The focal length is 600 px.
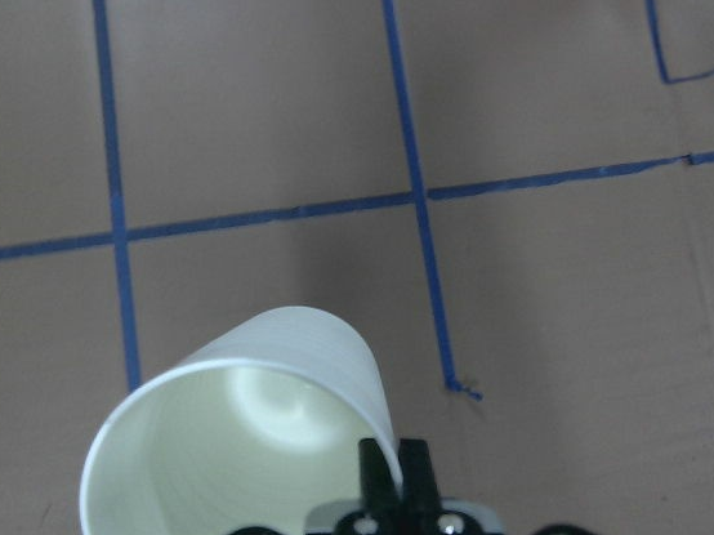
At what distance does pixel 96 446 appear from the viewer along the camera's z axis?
14.9cm

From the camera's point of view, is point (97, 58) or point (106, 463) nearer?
point (106, 463)

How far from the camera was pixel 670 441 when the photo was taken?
49.7 cm

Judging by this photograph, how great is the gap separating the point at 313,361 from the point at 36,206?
1.268ft

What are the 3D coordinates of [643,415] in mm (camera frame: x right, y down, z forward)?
(237, 123, 497)

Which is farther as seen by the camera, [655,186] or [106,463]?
[655,186]

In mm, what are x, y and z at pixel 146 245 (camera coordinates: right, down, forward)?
(-163, -17, 461)

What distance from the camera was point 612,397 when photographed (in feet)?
1.625

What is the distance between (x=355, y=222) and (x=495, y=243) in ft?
0.392

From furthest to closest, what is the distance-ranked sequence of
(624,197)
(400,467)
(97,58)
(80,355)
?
(624,197) > (97,58) > (80,355) > (400,467)

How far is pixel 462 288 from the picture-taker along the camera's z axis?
49.1 cm

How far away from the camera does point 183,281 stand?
0.461 metres

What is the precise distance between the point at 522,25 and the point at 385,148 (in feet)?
0.574

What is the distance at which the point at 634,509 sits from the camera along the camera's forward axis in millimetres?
484

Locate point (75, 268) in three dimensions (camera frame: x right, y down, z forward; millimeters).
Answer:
(-213, 1, 451)

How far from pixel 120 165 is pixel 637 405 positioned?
462 millimetres

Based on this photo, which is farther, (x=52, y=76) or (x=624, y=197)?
(x=624, y=197)

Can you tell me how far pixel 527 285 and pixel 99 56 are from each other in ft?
1.299

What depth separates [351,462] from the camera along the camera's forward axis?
21.7 cm

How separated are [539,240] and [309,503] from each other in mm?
353

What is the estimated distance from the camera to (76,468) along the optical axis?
43.2cm

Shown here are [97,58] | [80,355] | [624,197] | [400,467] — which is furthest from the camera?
[624,197]

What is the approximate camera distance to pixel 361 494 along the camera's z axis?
13.1 centimetres
